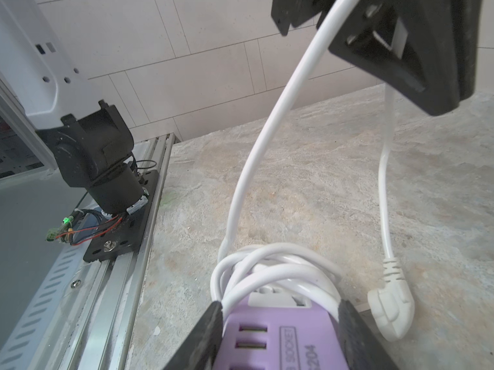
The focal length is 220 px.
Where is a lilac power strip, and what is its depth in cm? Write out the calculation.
Position in the image: (272, 338)
Opposite edges: (223, 334), (336, 334)
Size in the image = 336 − 223 = 113 px
Actual size ≈ 4.2 cm
Distance from the camera = focal length × actual size ÷ size in the image = 220 × 4.2 ÷ 113 = 8.2 cm
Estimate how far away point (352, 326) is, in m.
0.075
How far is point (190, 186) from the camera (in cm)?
40.7
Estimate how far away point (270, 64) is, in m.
0.629
